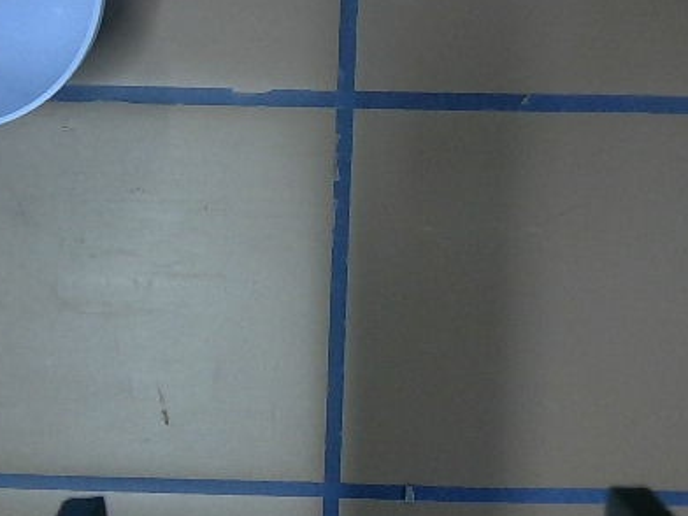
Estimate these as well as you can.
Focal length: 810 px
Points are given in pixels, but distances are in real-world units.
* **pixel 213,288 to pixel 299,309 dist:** 2.1 inches
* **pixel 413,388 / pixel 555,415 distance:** 3.4 inches
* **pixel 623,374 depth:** 19.8 inches
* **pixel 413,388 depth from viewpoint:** 19.7 inches
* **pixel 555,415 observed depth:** 20.0 inches
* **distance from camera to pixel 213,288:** 19.0 inches
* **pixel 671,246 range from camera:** 19.2 inches
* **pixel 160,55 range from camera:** 17.8 inches
